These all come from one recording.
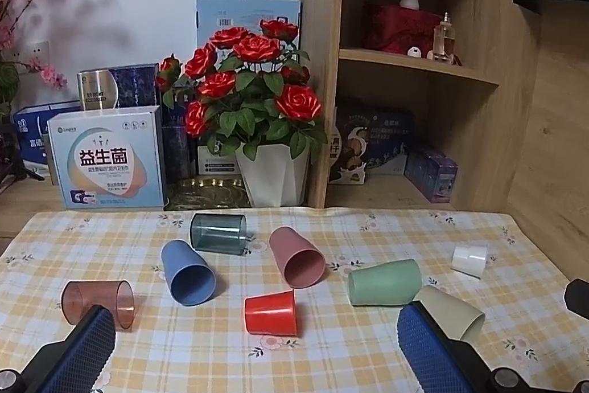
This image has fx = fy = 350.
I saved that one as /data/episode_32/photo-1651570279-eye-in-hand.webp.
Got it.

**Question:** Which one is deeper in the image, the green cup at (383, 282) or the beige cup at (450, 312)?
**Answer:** The green cup.

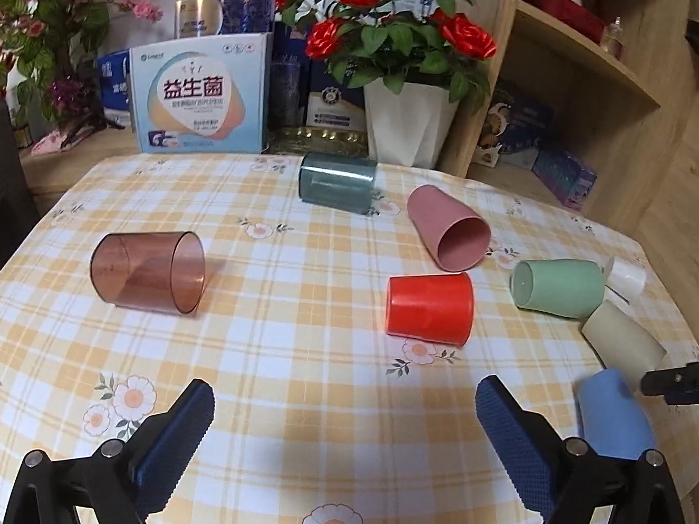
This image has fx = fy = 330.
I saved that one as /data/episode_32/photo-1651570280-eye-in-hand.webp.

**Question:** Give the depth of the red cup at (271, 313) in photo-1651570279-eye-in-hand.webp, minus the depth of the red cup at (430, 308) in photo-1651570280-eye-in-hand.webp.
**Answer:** 193 mm.

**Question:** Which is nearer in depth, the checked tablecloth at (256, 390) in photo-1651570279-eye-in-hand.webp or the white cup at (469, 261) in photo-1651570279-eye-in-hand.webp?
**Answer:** The checked tablecloth.

